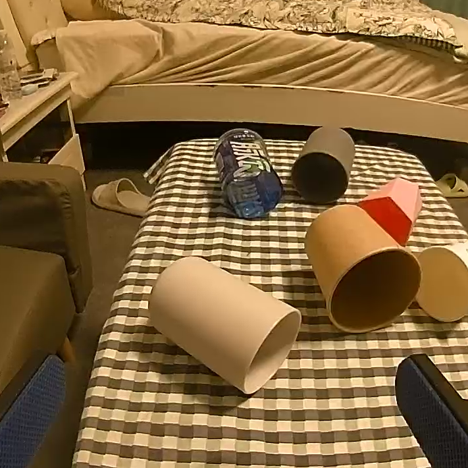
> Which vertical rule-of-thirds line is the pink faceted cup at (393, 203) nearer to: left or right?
right
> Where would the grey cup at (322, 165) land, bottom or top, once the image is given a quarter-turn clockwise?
bottom
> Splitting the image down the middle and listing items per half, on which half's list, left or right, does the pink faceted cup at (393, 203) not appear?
left
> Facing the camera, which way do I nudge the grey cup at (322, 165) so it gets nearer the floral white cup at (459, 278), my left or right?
left
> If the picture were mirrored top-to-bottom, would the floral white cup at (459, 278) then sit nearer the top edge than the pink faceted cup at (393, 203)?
yes
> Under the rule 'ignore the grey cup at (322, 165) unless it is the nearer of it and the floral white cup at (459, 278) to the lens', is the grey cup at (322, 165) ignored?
yes
